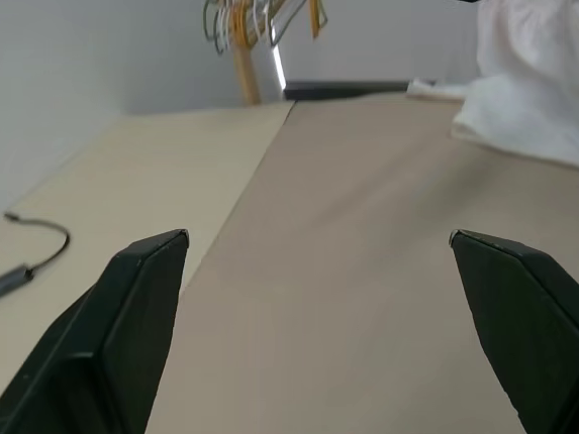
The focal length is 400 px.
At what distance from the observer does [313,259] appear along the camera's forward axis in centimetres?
38.3

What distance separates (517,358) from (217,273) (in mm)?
340

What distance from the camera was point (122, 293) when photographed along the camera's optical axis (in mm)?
67

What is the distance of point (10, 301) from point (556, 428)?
1.680 ft

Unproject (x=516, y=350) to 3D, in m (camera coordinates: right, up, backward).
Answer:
(0.045, -0.027, -0.079)

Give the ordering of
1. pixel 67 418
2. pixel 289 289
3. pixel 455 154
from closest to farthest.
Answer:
pixel 67 418 < pixel 289 289 < pixel 455 154

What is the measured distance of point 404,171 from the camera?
0.493 metres

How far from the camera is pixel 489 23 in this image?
0.572m

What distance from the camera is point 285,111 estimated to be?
74.1 cm

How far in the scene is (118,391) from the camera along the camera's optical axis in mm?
63

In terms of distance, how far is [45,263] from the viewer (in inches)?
18.82

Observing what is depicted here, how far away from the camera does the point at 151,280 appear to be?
0.076 meters

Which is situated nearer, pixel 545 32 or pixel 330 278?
pixel 330 278

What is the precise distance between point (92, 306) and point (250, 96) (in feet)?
2.471

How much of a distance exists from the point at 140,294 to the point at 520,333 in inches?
2.84

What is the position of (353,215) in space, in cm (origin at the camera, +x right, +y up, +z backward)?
(6.8, 0.1, -43.6)

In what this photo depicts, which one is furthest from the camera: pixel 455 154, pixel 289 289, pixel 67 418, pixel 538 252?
pixel 455 154

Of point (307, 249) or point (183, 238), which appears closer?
point (183, 238)

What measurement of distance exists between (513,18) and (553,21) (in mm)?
53

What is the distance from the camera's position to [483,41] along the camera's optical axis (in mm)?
586

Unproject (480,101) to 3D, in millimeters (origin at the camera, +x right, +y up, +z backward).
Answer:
(274, 166, -578)

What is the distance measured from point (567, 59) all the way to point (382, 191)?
0.915 ft

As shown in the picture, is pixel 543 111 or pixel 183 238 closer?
pixel 183 238
